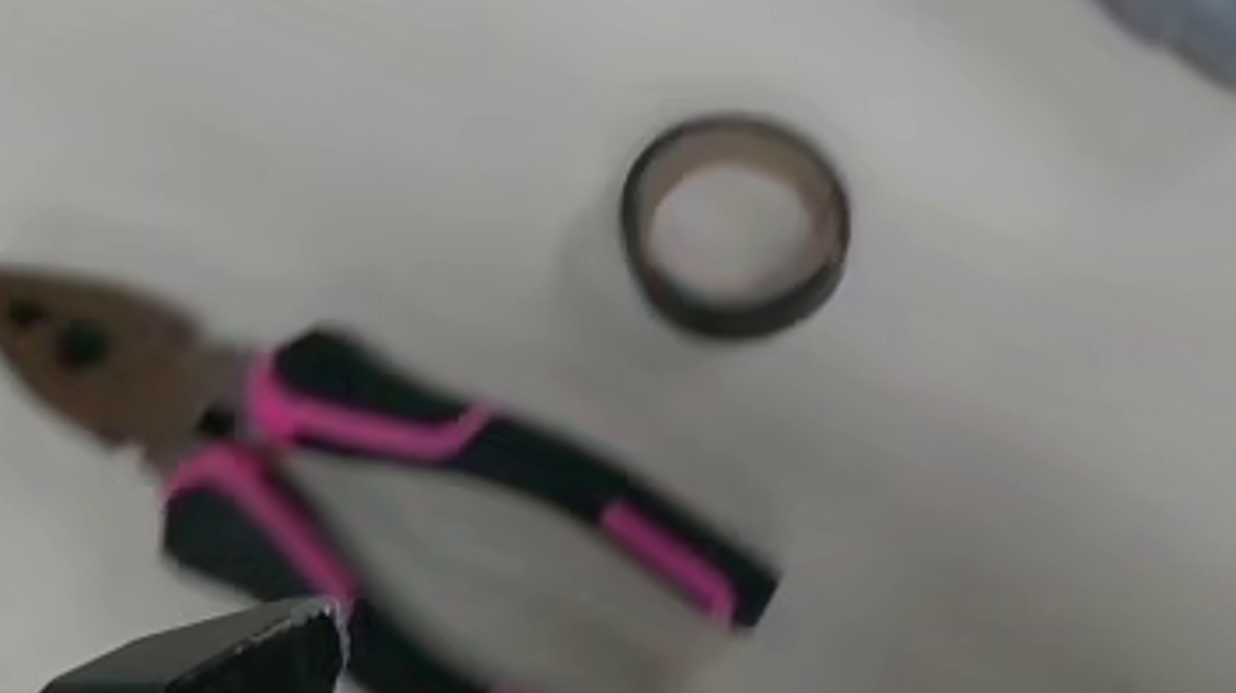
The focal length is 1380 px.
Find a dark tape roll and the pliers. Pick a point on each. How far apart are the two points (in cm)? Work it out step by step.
Dark tape roll: pixel (709, 141), depth ≈ 25.8 cm
Pliers: pixel (110, 358), depth ≈ 23.9 cm
Difference in the image plane ≈ 11.3 cm
Depth difference = 25.8 − 23.9 = 1.9 cm
Total distance = √(difference in the image plane² + depth difference²) = √(11.3² + 1.9²) = 11.5 cm
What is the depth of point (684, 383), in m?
0.247
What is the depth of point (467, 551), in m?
0.238
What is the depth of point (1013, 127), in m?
0.259
